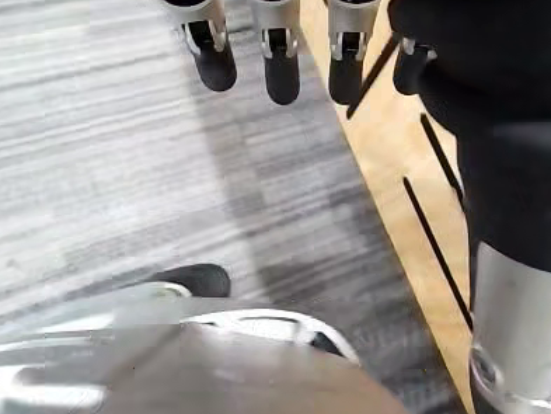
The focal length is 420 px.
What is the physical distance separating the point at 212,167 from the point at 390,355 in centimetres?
38.0

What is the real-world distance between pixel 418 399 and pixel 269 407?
1.759 ft

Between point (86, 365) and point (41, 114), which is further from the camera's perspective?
point (41, 114)

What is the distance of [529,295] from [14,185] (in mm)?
676

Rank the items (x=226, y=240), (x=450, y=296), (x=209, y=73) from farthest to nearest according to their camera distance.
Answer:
(x=226, y=240), (x=450, y=296), (x=209, y=73)

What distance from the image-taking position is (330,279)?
24.37 inches

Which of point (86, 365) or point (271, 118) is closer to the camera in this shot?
point (86, 365)

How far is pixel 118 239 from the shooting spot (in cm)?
61.0

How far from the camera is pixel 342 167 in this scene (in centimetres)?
66.5

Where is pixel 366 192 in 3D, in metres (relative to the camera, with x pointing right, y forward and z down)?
(0.145, 0.658, -0.022)

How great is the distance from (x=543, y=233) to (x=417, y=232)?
45.1cm

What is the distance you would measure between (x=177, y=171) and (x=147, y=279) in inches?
6.24

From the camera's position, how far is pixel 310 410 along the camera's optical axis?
0.138 m

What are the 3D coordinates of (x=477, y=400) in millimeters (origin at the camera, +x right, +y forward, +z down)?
(45, 91, 43)

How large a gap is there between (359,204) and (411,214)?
16.6cm

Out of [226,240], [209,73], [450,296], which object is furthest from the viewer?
[226,240]

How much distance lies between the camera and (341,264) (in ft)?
2.054

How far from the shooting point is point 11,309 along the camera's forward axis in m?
0.580

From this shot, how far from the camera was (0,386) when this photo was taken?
183mm

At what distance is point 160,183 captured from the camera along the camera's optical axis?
636 millimetres

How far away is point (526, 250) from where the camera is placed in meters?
0.064

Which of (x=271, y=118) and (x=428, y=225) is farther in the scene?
(x=271, y=118)

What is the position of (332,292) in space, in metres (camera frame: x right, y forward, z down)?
(0.085, 0.614, 0.125)
